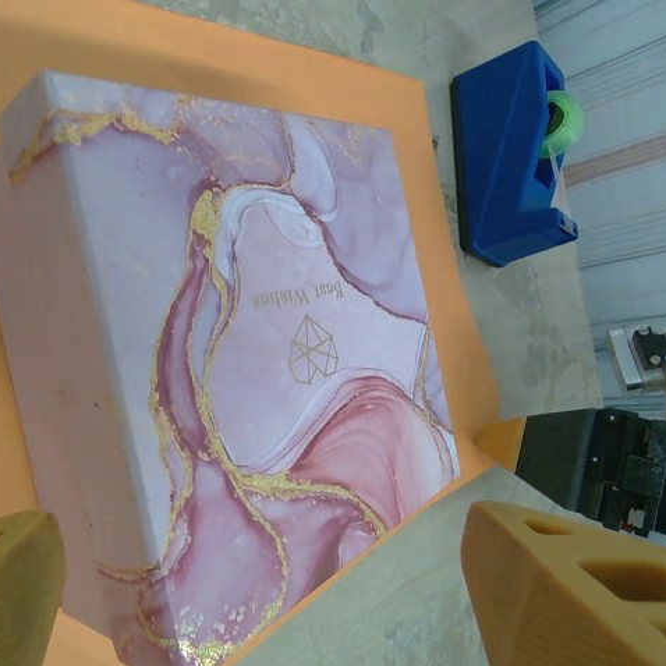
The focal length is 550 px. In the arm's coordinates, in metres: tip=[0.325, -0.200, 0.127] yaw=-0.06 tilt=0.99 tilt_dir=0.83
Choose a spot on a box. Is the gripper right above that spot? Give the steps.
Box: at (211, 303)
Where the gripper would land: (122, 512)
Gap right in the image ≈ 0.021 m
Gap up in the image ≈ 0.053 m
Image right, in the arm's axes = (cos(yaw), sin(yaw)) = (cos(-0.06), sin(-0.06)) = (0.998, -0.060)
Image up, in the arm's axes = (-sin(yaw), cos(yaw)) = (0.060, 0.998)
Move = gap right × image right + gap up × image up = 0.021 × (0.998, -0.060) + 0.053 × (0.060, 0.998) = (0.024, 0.052) m
Goal = tip + move = (0.325, -0.200) + (0.024, 0.052) = (0.349, -0.148) m
Length of the move = √(0.024² + 0.052²) = 0.057 m
Lined up (within 0.02 m)? 0.057 ≥ 0.02, so no
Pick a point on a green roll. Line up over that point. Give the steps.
Green roll: at (567, 117)
Where the gripper would land: (122, 512)
Gap right in the image ≈ 0.335 m
Gap up in the image ≈ 0.261 m
Image right, in the arm's axes = (cos(yaw), sin(yaw)) = (cos(-0.06), sin(-0.06)) = (0.998, -0.060)
Image up, in the arm's axes = (-sin(yaw), cos(yaw)) = (0.060, 0.998)
Move = gap right × image right + gap up × image up = 0.335 × (0.998, -0.060) + 0.261 × (0.060, 0.998) = (0.350, 0.240) m
Goal = tip + move = (0.325, -0.200) + (0.350, 0.240) = (0.675, 0.040) m
Length of the move = √(0.350² + 0.240²) = 0.424 m
Lined up before the move (within 0.02 m)? 0.424 ≥ 0.02, so no
